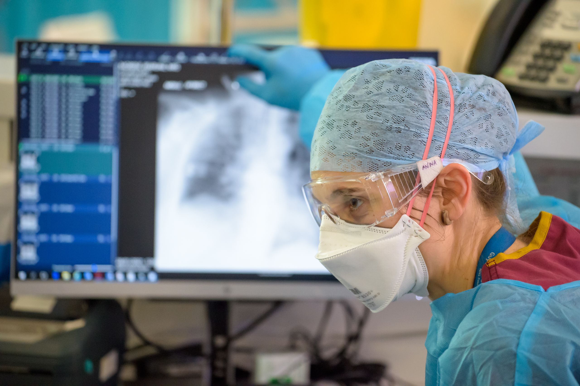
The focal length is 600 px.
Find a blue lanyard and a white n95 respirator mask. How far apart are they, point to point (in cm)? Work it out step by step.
Blue lanyard: pixel (493, 250), depth: about 58.1 cm
White n95 respirator mask: pixel (375, 259), depth: about 58.1 cm
Difference across the image: about 11.4 cm
Depth difference = 58.1 - 58.1 = 0.0 cm
Distance = sqrt(difference across the image^2 + depth difference^2) = sqrt(11.4^2 + 0.0^2) = 11.4 cm
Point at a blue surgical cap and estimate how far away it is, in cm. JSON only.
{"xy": [402, 121], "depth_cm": 55.7}
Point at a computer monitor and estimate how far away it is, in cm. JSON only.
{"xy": [162, 177], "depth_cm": 80.9}
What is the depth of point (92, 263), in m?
0.806
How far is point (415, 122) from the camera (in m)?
0.555
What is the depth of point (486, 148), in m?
0.569
